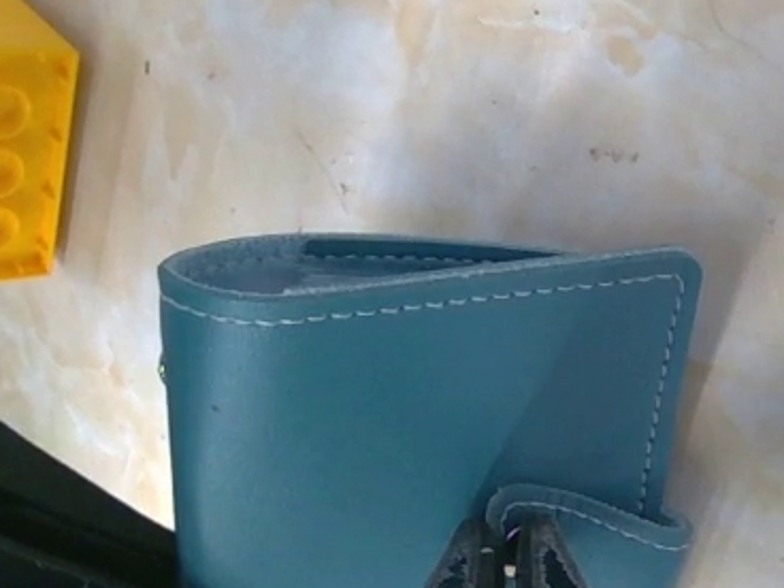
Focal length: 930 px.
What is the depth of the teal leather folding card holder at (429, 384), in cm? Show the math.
Real size ~ 7.7 cm
Opposite edges: (171, 443), (669, 456)
Size in pixels = sqrt((669 - 171)**2 + (456 - 443)**2) = 498 px
Distance = focal length * real size / size in pixels = 930 * 7.7 / 498 = 14.4 cm
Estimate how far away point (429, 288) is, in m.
0.128
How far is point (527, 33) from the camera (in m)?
0.152
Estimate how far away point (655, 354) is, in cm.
14.2
